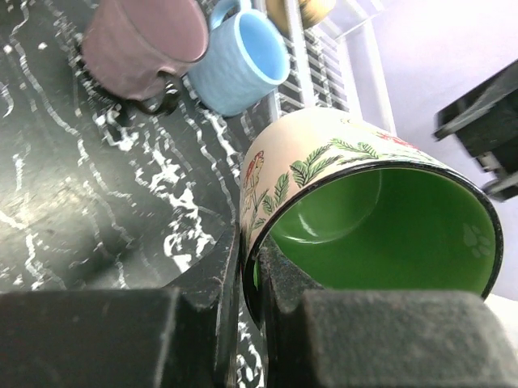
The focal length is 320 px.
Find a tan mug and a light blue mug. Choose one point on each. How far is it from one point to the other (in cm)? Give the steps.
Tan mug: at (362, 209), depth: about 19.8 cm
Light blue mug: at (245, 62), depth: about 33.6 cm
Difference in the image plane: about 16.8 cm
Depth difference = 33.6 - 19.8 = 13.8 cm
Straight-line distance = sqrt(difference in the image plane^2 + depth difference^2) = sqrt(16.8^2 + 13.8^2) = 21.7 cm
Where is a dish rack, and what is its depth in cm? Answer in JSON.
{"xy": [329, 56], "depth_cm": 68.1}
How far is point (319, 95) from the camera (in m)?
0.612
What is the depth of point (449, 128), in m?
0.273
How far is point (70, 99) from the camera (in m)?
0.276
